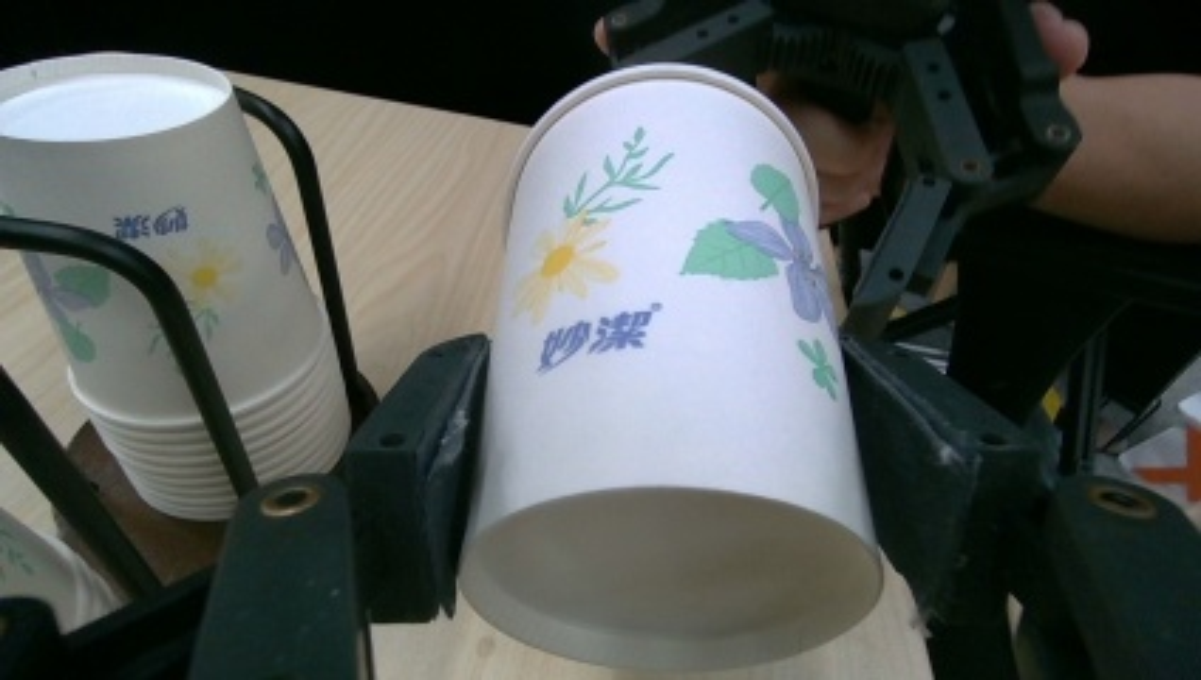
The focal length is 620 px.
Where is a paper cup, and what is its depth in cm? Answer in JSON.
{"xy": [672, 553], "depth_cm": 7.1}
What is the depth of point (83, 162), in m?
0.130
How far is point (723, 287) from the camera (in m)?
0.074
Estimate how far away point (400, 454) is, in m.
0.065
